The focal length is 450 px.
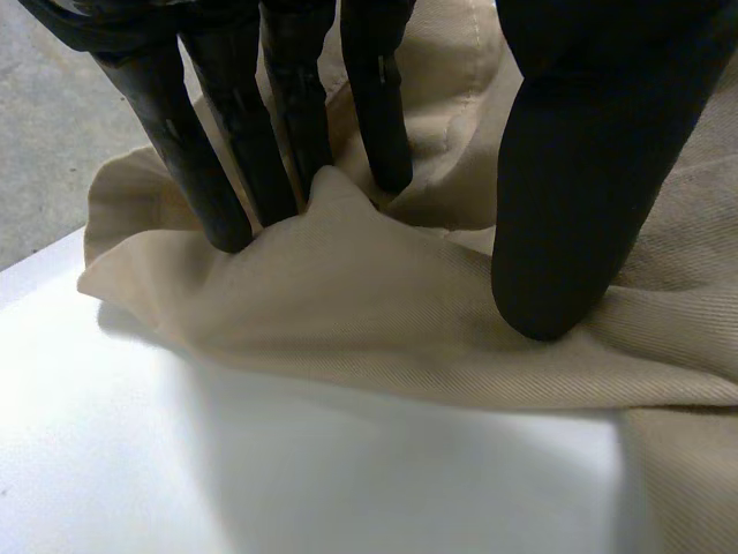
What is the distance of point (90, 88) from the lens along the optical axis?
434 millimetres

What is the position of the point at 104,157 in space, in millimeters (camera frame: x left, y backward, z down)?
(268, -453, -124)

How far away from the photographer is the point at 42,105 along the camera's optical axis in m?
0.415

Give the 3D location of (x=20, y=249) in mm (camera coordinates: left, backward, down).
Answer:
(335, -429, -30)

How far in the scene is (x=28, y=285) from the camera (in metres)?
0.327

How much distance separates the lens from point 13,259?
428 millimetres

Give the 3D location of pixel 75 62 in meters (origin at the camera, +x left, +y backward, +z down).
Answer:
(0.277, -0.422, -0.205)

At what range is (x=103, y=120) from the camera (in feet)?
1.461

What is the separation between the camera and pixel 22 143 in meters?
0.413

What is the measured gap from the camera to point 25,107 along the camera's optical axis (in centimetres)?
40.9

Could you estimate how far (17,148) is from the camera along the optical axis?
412 millimetres

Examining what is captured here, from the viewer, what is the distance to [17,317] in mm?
252
